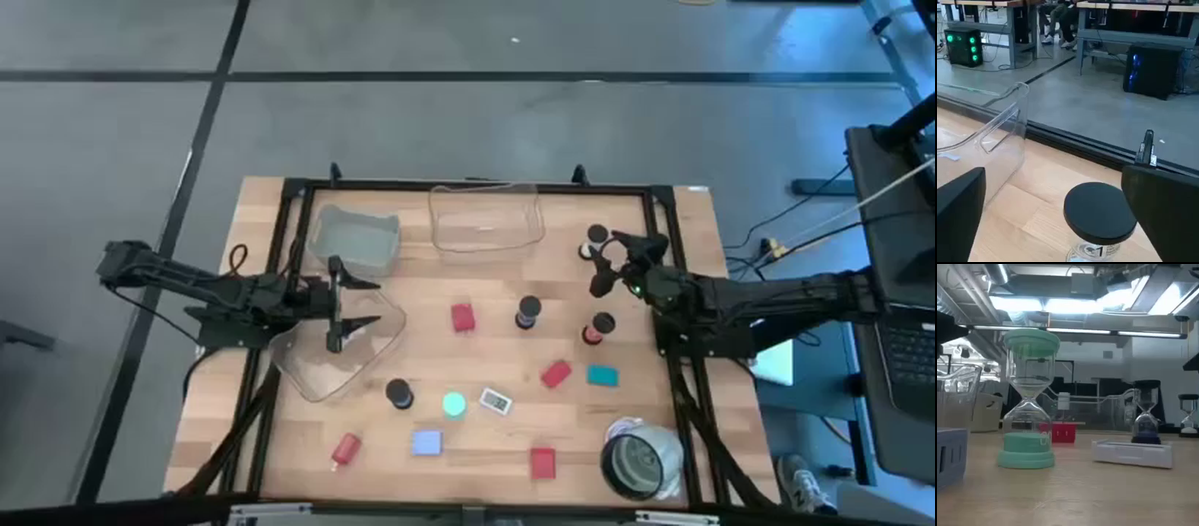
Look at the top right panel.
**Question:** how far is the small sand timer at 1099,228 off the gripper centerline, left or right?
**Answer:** 2.8 centimetres right.

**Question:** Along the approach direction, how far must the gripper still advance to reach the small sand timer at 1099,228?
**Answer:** Approx. 2.1 centimetres.

